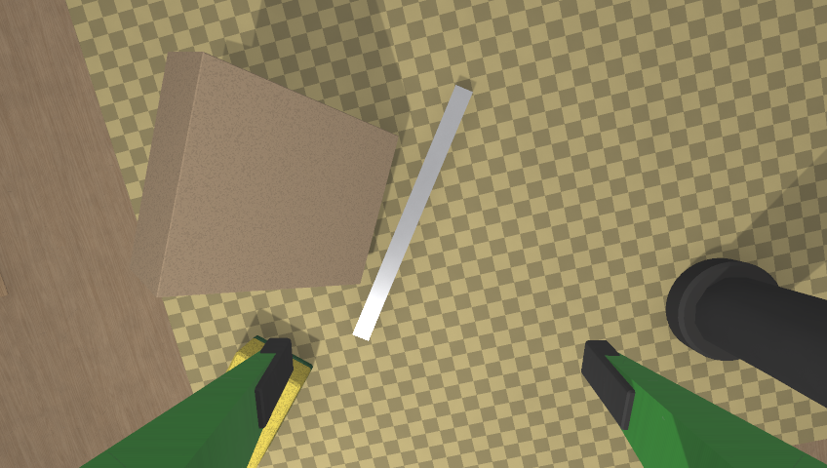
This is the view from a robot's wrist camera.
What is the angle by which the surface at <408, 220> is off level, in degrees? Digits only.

0

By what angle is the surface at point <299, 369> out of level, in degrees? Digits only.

89

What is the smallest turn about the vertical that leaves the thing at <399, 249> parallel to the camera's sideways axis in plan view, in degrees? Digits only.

67

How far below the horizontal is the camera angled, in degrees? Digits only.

83

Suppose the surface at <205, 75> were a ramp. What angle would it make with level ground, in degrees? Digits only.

53

